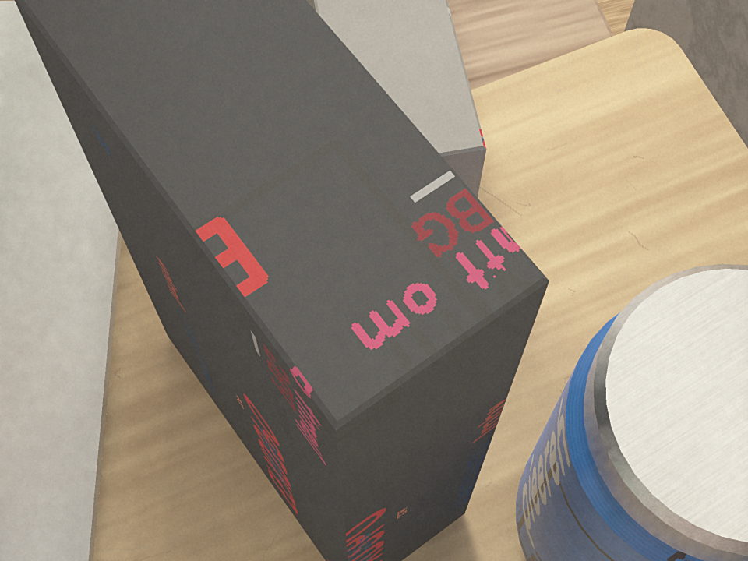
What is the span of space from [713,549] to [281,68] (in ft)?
0.39

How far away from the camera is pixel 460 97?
32.5 centimetres

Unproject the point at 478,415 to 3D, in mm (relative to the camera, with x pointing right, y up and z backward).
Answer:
(20, -26, -218)

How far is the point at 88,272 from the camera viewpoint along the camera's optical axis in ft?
1.13

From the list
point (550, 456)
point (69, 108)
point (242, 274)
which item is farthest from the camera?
point (550, 456)

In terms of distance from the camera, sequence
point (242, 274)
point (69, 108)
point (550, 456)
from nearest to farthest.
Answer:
point (242, 274) < point (69, 108) < point (550, 456)

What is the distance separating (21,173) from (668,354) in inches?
8.83

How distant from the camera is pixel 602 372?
21.9 cm

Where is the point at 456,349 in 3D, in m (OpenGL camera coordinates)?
(0.012, -0.010, -0.168)

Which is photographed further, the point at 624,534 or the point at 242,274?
the point at 624,534

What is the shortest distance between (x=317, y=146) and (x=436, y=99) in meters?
0.15

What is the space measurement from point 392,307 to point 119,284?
0.654 feet

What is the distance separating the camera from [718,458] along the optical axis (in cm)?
21.2

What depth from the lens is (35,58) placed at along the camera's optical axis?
37.6 cm

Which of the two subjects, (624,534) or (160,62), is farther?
(624,534)

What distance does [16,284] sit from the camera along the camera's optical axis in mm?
343

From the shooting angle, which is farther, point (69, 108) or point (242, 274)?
point (69, 108)

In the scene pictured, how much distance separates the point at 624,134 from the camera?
1.220 feet

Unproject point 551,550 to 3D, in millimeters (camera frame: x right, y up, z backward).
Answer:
(44, -67, -278)

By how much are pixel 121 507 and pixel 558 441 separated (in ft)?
0.46

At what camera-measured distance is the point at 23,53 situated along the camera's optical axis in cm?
37.7

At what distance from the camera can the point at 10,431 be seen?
0.32 meters

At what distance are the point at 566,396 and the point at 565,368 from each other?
0.10 meters
